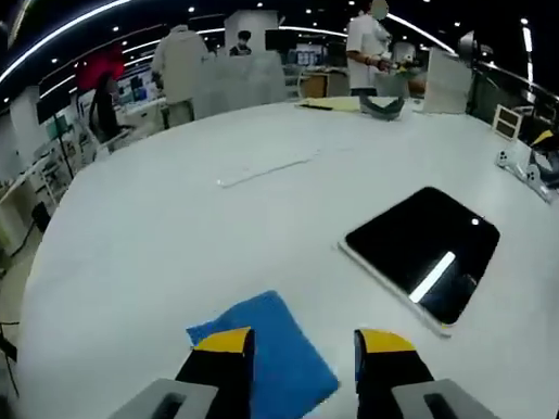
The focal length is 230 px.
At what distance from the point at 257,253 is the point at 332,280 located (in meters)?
0.088

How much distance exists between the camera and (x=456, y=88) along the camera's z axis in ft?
3.097

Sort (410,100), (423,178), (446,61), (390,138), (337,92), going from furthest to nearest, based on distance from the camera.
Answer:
(337,92)
(410,100)
(446,61)
(390,138)
(423,178)

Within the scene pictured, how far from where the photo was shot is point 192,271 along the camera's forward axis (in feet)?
0.772

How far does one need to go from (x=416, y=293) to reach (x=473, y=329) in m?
0.079

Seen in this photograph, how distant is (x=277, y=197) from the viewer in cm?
33.9

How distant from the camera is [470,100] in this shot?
4.399ft

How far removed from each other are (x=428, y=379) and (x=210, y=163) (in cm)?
48.2

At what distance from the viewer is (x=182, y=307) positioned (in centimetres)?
19.9

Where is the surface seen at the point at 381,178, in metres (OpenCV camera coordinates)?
(0.175, -0.056, 0.369)

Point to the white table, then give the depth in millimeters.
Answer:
(155, 246), 271 millimeters

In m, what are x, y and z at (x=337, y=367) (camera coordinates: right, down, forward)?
(0.043, 0.123, 0.144)

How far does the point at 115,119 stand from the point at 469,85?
2.686 metres

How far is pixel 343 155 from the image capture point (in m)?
0.449

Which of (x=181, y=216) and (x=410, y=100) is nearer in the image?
(x=181, y=216)

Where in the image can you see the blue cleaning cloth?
(269, 360)

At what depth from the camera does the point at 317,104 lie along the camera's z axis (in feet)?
2.799

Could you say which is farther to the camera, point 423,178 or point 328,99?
point 328,99

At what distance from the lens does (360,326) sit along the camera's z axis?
17.1 cm
